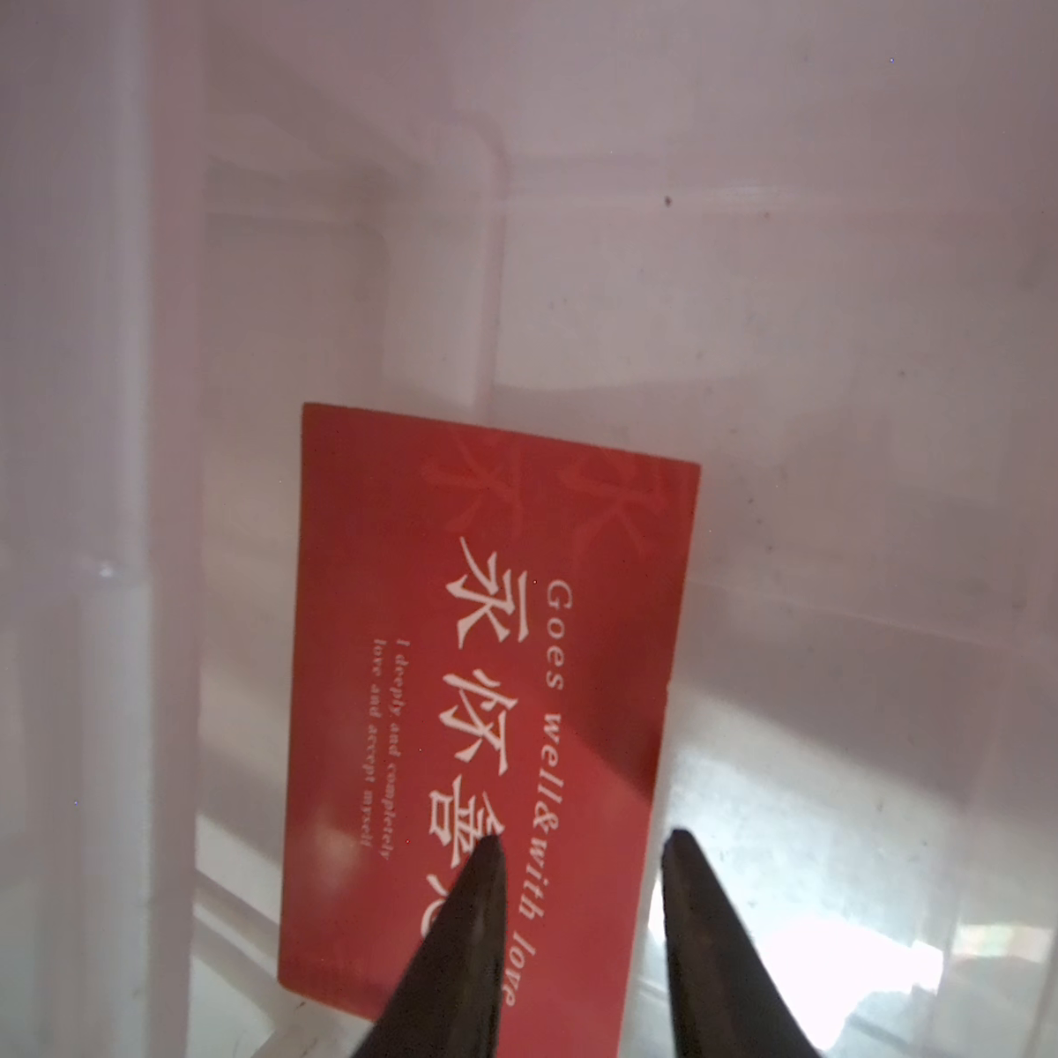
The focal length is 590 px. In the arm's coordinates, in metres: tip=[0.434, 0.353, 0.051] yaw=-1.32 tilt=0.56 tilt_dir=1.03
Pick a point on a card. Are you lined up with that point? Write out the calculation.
Card: at (490, 548)
Spot straight below the gripper: (643, 791)
Gap right in the picture ≈ -0.032 m
Gap up in the picture ≈ 0.044 m
Picture right, in the arm's axes = (cos(yaw), sin(yaw)) = (cos(-1.32), sin(-1.32)) = (0.248, -0.969)
Picture up, in the arm's axes = (-sin(yaw), cos(yaw)) = (0.969, 0.248)
Move = gap right * picture right + gap up * picture up = -0.032 * (0.248, -0.969) + 0.044 * (0.969, 0.248) = (0.035, 0.042) m
New position = tip + move = (0.434, 0.353) + (0.035, 0.042) = (0.469, 0.395) m
Length of the move = sqrt(0.035^2 + 0.042^2) = 0.055 m
Lined up (within 0.02 m)? 0.055 >= 0.02, so no
